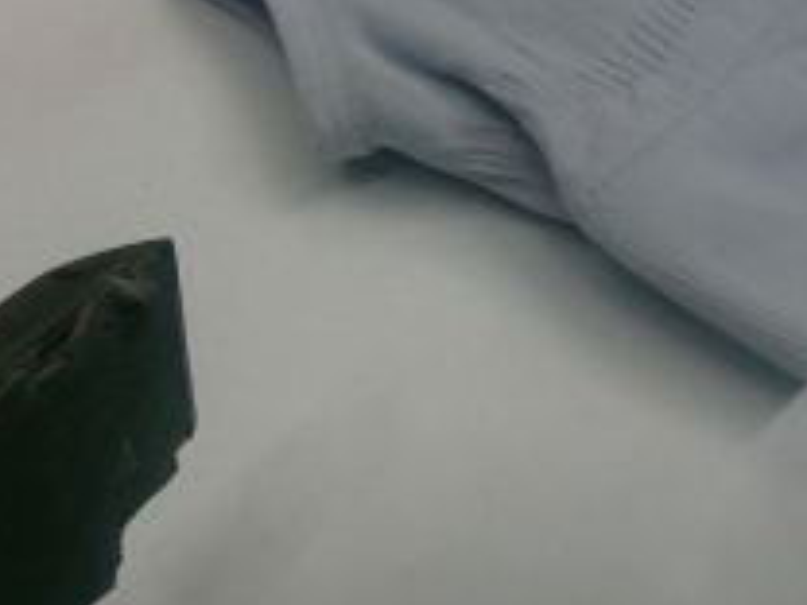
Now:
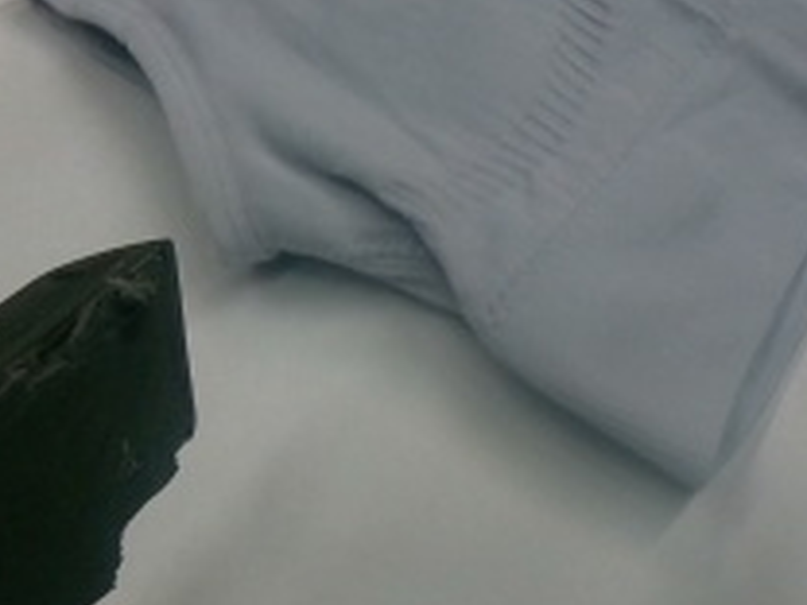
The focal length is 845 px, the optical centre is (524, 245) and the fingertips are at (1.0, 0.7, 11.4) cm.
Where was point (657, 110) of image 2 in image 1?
[759, 42]
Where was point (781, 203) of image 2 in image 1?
out of view
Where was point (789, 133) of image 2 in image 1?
out of view
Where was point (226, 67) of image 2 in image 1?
out of view
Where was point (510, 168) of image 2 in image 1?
[611, 79]
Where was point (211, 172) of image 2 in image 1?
[316, 64]
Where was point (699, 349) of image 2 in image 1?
[804, 257]
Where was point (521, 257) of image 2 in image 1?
[625, 152]
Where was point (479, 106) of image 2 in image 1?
[582, 24]
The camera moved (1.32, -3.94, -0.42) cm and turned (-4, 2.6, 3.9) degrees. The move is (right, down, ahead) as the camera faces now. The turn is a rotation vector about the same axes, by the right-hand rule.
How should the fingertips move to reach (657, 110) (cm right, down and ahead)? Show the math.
Match in image 1: (759, 42)
Lens distortion: small
With the camera's turn undone = (759, 42) rotated by (4, -2.6, -3.9) degrees = (706, -33)
Parallax in y = -33 - 110 = -143 px
Pixels from centre = -33 - 245 = -278 px
Depth = (focal length * move down - pixels from centre * move ahead) / parallax = (845 * (-3.94) - (-278) * (-0.42)) / (-143) = (-3329.3 - 116.76) / (-143) = -3446.06 / (-143) = 24.1 cm
Right of the camera = (x - centre x) * depth / focal length = (657 - 524) * 24.1 / 845 = 3.8 cm
Down from the camera = (y - centre y) * depth / focal length = (110 - 245) * 24.1 / 845 = -3.9 cm
From the fingertips = (right, down, depth) - fingertips = (3.8, -3.9, 24.1) - (1.0, 0.7, 11.4) = (2.8, -4.6, 12.7) cm
Between the fingers? no
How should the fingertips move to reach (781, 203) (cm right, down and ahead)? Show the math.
Match in image 1: out of view, so can't triangulate
Depth by eye ≈ 23.8 cm
Right of the camera = (x - centre x) * depth / focal length = (781 - 524) * 23.8 / 845 = 7.2 cm
Down from the camera = (y - centre y) * depth / focal length = (203 - 245) * 23.8 / 845 = -1.2 cm
From the fingertips = (right, down, depth) - fingertips = (7.2, -1.2, 23.8) - (1.0, 0.7, 11.4) = (6.2, -1.9, 12.4) cm
Between the fingers? no
